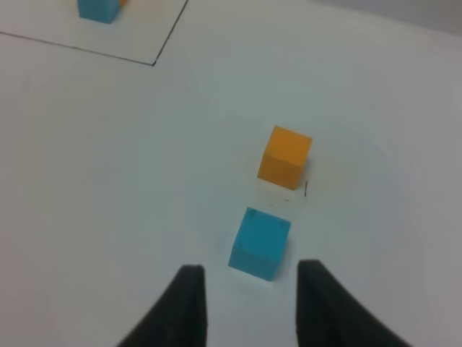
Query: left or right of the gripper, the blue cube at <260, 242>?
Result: right
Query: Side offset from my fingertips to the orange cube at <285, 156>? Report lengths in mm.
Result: right by 57 mm
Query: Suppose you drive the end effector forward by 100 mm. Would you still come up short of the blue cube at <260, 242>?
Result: yes
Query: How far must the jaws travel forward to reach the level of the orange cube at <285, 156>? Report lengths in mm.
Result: 292 mm
